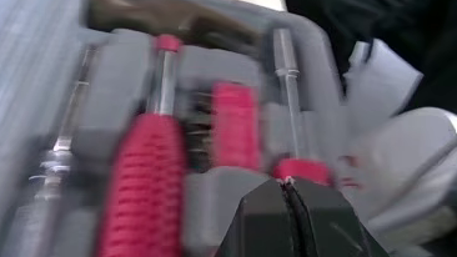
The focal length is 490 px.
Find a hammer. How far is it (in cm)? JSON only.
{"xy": [154, 14], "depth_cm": 20.3}
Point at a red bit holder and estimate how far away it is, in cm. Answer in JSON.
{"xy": [234, 111], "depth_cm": 17.6}
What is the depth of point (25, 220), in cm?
12.7
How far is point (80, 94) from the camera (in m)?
0.162
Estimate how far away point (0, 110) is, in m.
0.142
